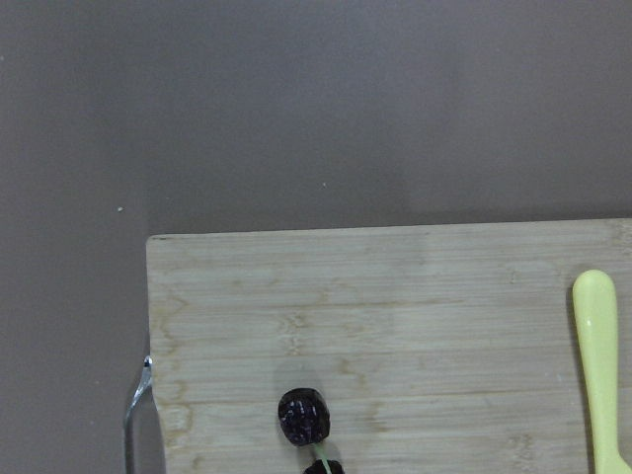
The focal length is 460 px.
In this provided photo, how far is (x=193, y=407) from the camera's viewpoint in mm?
233

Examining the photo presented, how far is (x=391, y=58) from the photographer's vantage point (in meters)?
0.25

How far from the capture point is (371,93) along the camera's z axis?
0.25 metres

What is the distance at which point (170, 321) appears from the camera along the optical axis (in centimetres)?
23.2

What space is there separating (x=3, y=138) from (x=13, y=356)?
11.8 centimetres

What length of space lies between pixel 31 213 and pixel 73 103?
6.4cm

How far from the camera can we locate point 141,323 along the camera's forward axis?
24.8cm

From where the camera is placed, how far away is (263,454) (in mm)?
234

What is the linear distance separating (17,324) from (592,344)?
302 millimetres

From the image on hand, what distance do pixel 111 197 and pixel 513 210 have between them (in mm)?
219

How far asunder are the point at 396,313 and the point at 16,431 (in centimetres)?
21.5

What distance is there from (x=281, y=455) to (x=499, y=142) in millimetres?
203

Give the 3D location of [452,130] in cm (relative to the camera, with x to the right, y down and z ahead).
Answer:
(7.4, -5.7, 25.0)

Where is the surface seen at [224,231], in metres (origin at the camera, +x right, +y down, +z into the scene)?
(-0.050, -0.002, 0.248)

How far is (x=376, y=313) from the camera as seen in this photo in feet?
0.77

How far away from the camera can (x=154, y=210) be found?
0.25 m

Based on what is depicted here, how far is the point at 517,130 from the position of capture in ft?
0.82

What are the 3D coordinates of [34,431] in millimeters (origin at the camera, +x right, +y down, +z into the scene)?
(-154, 107, 247)
